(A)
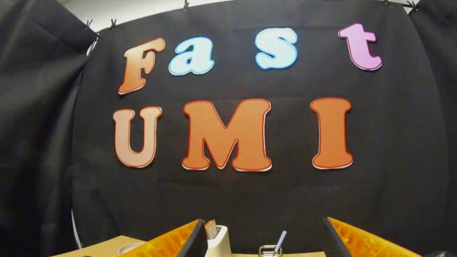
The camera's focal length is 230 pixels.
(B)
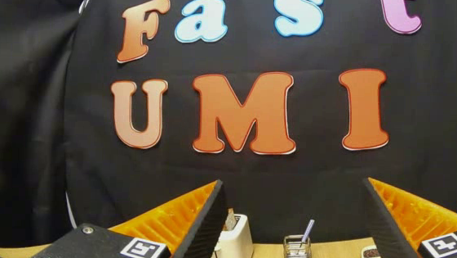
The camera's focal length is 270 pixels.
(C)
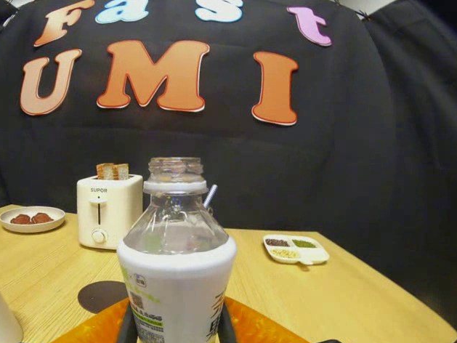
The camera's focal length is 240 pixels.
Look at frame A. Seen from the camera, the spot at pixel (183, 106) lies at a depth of 94.5 cm.
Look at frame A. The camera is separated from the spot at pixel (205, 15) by 110.0 cm.
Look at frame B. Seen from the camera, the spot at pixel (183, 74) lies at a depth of 97.4 cm.
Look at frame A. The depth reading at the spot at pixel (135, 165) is 95.5 cm.
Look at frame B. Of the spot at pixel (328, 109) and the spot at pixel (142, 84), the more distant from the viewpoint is the spot at pixel (142, 84).
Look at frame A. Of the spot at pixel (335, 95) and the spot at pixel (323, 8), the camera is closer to the spot at pixel (335, 95).
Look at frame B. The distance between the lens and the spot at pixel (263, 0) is 89.7 cm.
